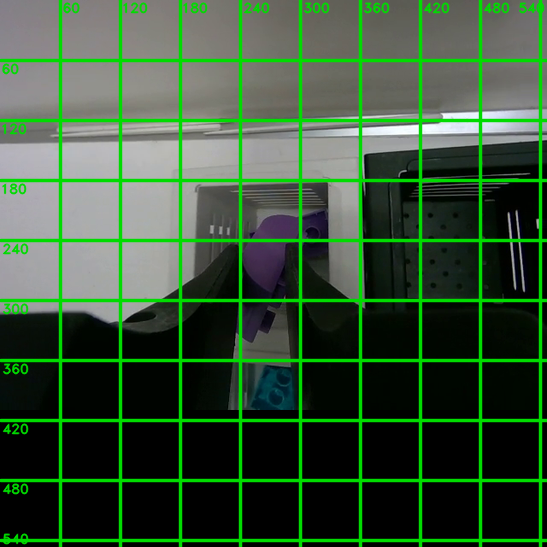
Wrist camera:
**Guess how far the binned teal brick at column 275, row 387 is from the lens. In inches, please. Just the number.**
9.9

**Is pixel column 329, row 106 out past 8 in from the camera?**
yes

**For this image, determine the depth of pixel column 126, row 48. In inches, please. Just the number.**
9.5

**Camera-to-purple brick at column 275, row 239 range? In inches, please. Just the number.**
6.1

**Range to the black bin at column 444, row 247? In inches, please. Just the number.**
9.8

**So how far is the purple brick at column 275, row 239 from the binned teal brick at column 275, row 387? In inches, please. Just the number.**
6.1

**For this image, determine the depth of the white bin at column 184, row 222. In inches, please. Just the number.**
7.5

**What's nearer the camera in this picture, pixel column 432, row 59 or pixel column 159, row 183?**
pixel column 432, row 59

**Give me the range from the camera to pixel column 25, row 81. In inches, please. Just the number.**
12.0

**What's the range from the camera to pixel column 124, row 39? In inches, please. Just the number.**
9.2

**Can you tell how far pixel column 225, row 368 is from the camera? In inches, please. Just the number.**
4.1

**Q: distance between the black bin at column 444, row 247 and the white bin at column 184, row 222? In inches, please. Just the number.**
7.4

